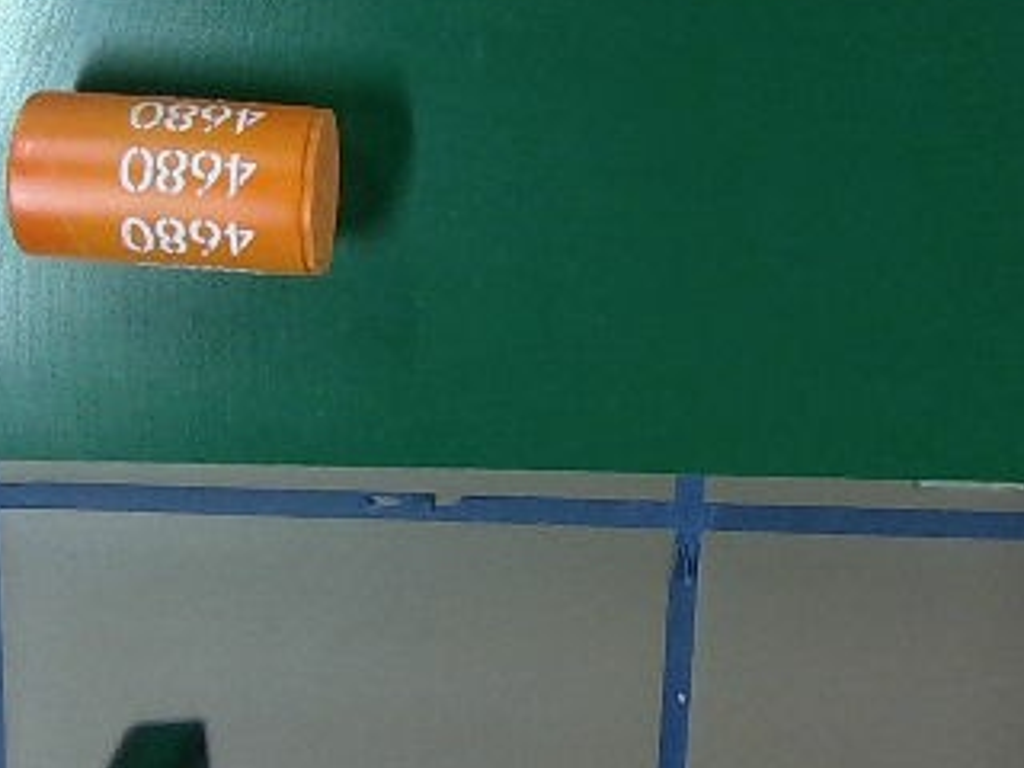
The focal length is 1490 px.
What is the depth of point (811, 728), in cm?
52.6
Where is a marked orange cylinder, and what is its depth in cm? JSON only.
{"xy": [123, 177], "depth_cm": 39.3}
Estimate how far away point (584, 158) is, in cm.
42.0
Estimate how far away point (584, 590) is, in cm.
51.7
